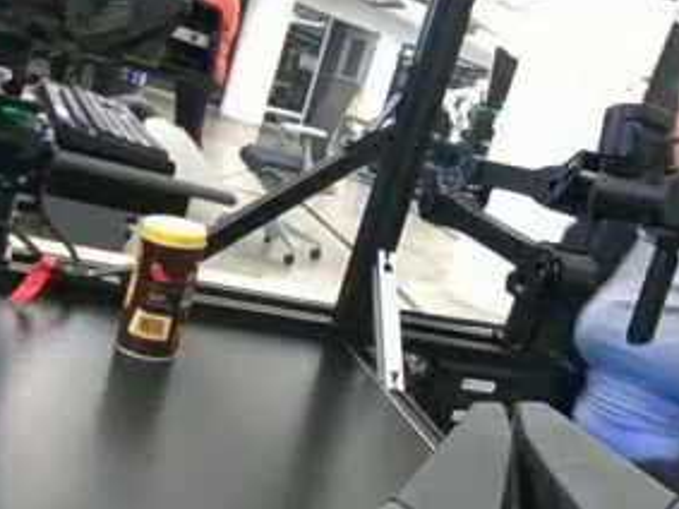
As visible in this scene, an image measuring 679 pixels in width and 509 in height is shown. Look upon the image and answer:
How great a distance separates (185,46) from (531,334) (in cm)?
51.9

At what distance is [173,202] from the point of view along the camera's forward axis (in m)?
1.098

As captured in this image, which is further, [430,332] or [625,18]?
[625,18]

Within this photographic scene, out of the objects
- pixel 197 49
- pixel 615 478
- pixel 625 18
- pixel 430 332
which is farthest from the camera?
pixel 625 18

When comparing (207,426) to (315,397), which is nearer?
(207,426)

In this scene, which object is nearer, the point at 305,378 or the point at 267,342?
the point at 305,378

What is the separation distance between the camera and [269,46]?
4.570 meters

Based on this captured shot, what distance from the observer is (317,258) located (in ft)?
14.499

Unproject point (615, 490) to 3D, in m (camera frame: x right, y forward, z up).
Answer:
(0.027, 0.072, -0.023)

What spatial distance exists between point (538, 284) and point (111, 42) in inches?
21.55

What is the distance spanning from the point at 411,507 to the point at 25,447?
44.8 cm

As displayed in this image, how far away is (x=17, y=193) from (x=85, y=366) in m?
0.191

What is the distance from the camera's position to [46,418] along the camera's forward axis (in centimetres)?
50.9

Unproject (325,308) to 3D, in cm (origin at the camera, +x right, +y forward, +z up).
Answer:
(-1.3, 85.8, -6.0)

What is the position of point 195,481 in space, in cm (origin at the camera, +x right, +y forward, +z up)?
(-8.6, 48.2, -13.9)

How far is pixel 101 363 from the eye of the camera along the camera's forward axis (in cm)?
61.0

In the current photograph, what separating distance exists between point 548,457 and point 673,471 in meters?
0.834

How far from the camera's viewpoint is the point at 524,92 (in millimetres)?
4324

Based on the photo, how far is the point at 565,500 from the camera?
0.073 meters

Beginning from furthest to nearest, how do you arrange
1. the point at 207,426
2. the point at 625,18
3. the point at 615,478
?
the point at 625,18 > the point at 207,426 > the point at 615,478

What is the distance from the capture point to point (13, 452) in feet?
1.518

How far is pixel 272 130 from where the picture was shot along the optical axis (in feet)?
15.038

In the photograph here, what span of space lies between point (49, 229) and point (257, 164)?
3.673m
